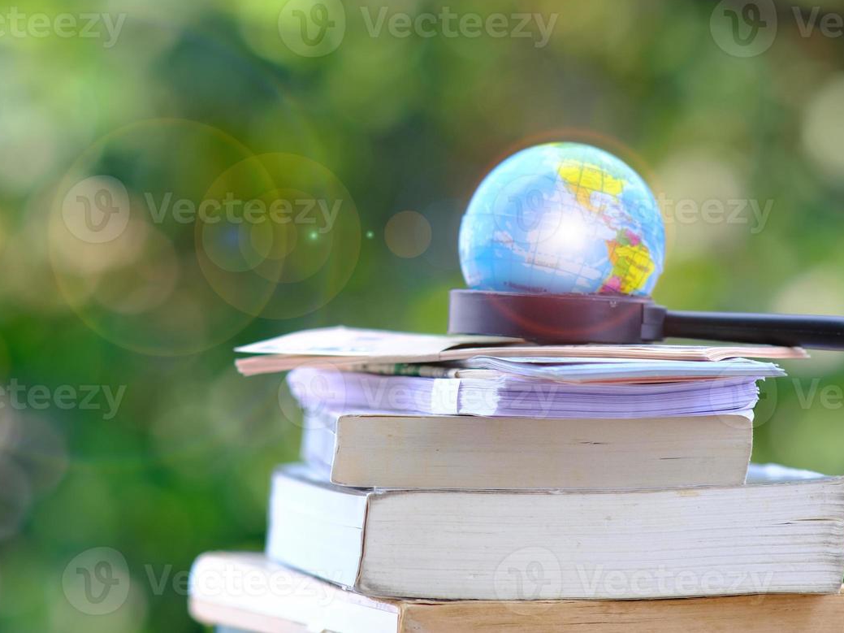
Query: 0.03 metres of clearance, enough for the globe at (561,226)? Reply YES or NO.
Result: NO
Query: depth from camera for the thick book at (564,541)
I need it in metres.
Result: Maybe 0.581 metres.
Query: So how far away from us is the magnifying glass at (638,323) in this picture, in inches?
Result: I'd estimate 24.6 inches.
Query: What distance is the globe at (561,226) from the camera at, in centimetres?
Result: Close to 61.7 centimetres.
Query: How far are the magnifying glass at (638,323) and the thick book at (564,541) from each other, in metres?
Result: About 0.091 metres apart.
